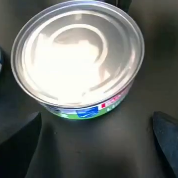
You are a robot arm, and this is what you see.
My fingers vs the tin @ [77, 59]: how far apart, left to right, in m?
Left by 0.013 m

